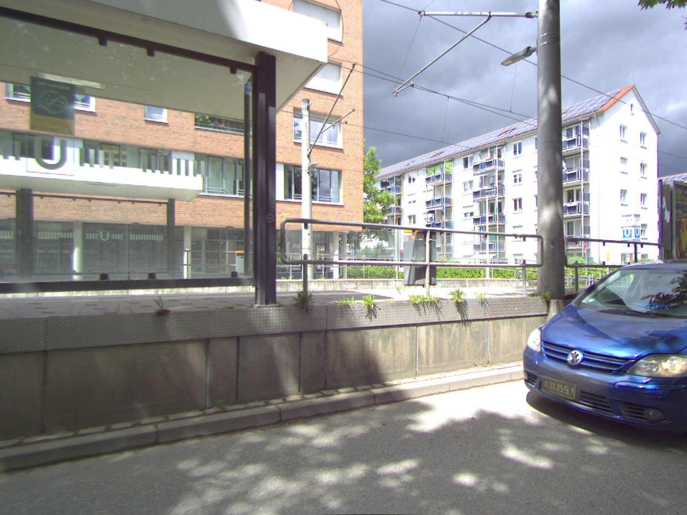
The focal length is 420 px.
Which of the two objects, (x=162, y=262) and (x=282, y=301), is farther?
(x=282, y=301)

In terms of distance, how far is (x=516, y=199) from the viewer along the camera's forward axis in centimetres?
4217

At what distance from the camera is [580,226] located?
34686 mm

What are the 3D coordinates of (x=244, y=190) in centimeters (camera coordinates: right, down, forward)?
(-110, -72, 481)

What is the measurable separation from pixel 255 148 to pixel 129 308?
1864 mm

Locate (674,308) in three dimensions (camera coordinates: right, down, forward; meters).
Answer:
(3.50, 0.52, 4.23)

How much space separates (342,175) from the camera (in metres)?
22.8

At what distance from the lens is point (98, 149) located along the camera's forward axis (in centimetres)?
379

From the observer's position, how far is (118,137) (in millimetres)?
3824

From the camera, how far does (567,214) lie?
122ft

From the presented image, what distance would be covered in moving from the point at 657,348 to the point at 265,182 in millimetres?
4115

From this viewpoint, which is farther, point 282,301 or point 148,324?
point 282,301

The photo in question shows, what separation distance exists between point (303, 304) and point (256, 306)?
49 centimetres

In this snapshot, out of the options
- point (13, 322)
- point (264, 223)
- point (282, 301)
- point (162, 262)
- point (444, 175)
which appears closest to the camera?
point (13, 322)

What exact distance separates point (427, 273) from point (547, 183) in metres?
2.59

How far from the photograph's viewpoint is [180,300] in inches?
188

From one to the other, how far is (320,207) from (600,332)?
1860 centimetres

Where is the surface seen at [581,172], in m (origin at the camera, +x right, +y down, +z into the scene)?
(20.43, -6.98, 34.95)

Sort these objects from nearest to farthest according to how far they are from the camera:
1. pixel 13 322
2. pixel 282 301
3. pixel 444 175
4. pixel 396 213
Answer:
pixel 13 322
pixel 282 301
pixel 444 175
pixel 396 213

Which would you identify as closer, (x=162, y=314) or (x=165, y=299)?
(x=162, y=314)

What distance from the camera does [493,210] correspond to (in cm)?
4253

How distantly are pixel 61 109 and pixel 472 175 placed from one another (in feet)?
149

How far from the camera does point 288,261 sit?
176 inches
